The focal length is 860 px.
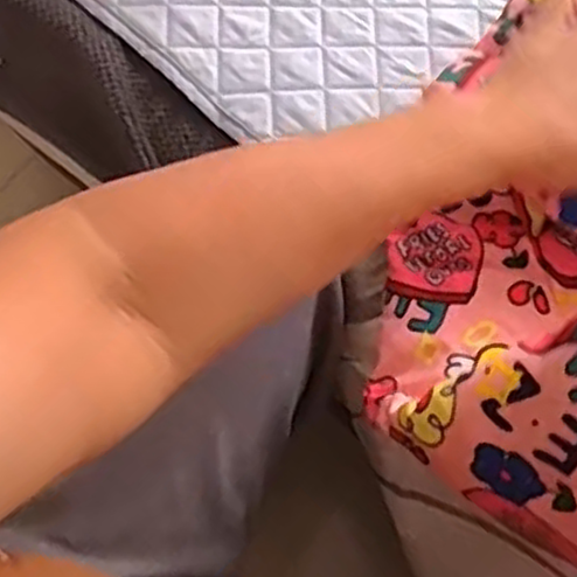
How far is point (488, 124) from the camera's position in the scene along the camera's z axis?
16.50 inches

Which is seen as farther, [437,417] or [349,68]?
[349,68]

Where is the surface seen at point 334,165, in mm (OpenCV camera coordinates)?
(21, -56, 382)

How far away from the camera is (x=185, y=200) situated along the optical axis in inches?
14.31

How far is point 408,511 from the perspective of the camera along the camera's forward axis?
1.800 feet

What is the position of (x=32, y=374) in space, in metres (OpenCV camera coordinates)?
(-0.087, 0.028, 0.304)

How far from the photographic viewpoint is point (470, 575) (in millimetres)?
510

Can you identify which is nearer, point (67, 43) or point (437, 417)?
point (437, 417)

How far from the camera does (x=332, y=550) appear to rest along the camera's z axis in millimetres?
1345

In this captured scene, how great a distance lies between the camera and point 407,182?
1.305ft

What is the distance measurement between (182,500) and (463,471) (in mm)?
162

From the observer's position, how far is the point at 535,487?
38.3cm

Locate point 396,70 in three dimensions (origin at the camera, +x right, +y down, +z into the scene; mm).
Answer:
(80, -161, 620)

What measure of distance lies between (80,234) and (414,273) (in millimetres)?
232

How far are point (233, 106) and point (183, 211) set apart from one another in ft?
0.89

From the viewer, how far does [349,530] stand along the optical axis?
1366mm

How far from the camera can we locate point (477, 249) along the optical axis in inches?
20.41

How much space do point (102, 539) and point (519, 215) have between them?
0.30 meters

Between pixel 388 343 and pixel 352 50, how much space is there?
0.24 m
